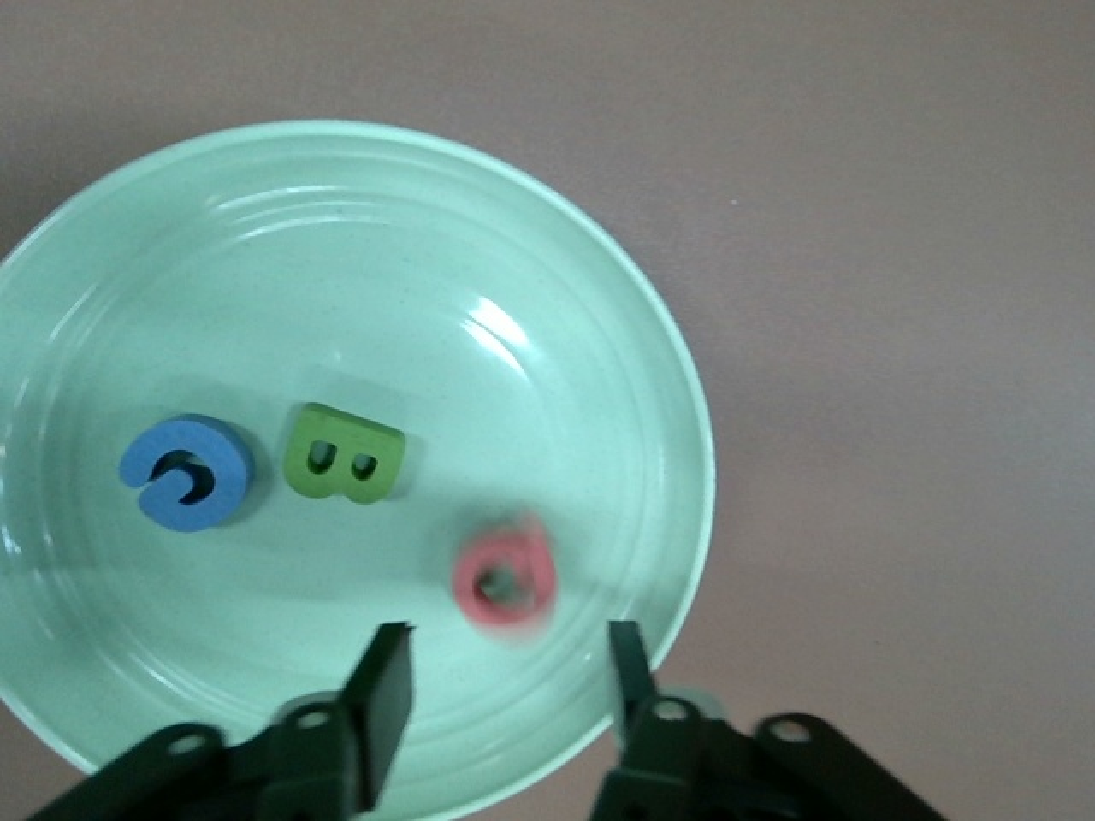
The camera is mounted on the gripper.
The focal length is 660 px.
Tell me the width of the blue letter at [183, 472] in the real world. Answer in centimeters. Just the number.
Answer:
3.1
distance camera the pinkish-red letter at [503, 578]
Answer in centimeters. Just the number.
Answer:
20.4
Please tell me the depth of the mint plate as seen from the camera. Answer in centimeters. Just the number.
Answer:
18.7
